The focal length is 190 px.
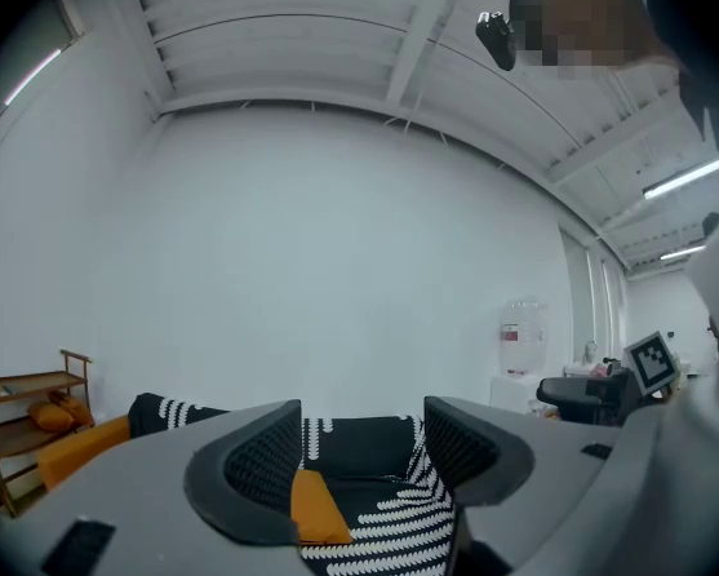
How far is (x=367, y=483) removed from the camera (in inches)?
23.87

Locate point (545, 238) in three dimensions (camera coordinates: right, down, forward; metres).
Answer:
(1.796, -0.527, 1.438)

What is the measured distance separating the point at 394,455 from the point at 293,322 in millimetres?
782

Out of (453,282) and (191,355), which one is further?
(453,282)

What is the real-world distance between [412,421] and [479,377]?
1.689 feet

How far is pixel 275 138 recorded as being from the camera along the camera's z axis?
1.102m

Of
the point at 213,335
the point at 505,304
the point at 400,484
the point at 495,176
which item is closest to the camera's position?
the point at 400,484

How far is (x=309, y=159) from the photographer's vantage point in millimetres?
1104

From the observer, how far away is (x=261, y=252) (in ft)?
3.025

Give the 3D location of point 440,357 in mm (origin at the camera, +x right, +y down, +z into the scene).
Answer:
(445, 375, 973)

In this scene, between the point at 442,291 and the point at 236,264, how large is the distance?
3.619 ft

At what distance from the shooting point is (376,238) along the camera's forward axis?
41.62 inches

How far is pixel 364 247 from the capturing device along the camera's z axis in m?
1.032

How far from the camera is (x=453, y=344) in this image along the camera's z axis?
39.50 inches

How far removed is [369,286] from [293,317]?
40.2 cm

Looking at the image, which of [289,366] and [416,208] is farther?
[416,208]

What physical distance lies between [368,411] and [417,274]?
2.509ft

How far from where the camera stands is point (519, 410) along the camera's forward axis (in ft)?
2.470

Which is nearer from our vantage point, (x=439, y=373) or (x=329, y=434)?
(x=329, y=434)

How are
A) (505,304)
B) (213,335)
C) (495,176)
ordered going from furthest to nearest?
(495,176), (505,304), (213,335)

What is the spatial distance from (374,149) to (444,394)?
1635 millimetres

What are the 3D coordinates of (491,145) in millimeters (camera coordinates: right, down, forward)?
(1135, -1290, 1323)

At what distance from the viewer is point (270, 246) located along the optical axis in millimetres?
938
